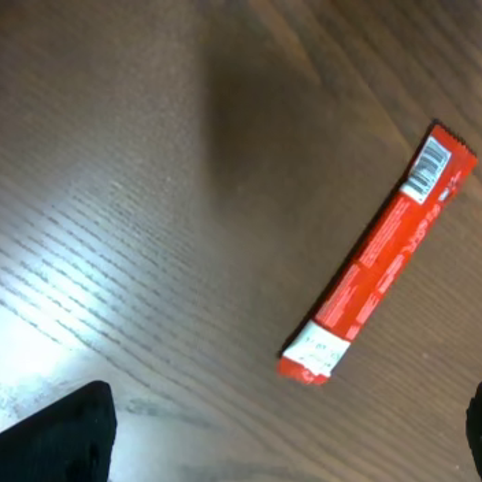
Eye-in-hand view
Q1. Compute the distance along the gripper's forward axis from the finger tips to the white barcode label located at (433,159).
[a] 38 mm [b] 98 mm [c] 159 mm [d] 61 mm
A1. c

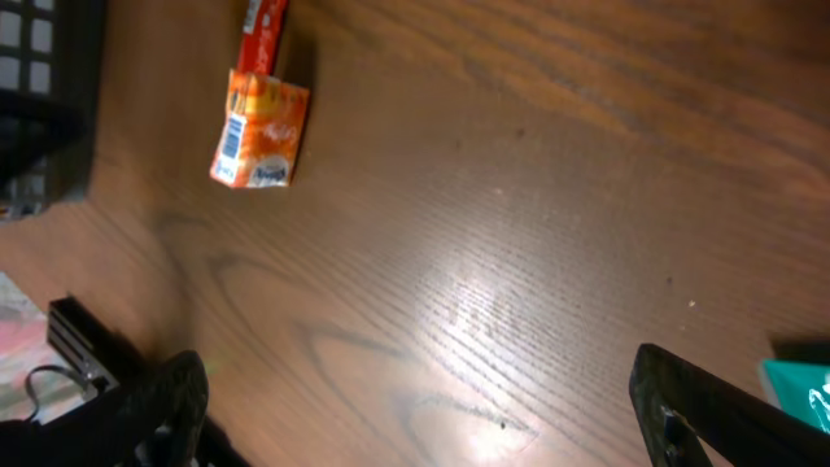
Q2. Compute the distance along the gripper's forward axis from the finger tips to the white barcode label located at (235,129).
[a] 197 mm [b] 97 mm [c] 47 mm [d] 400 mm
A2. a

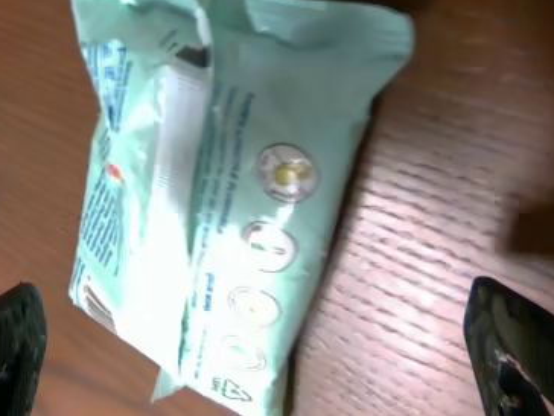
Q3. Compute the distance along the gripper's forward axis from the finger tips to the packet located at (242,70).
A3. 23 mm

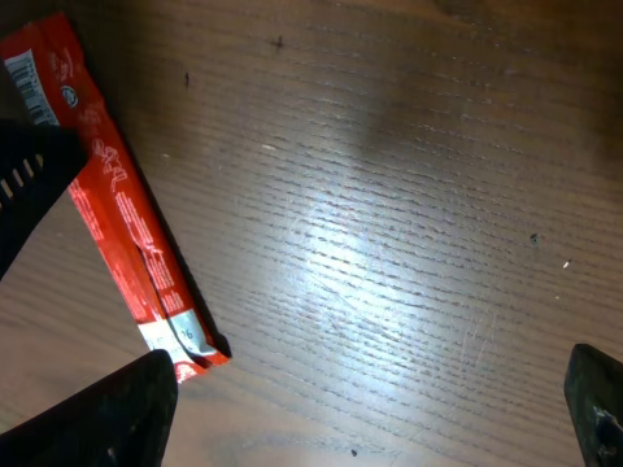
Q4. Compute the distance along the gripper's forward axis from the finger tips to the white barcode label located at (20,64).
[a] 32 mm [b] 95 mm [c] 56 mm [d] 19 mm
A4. b

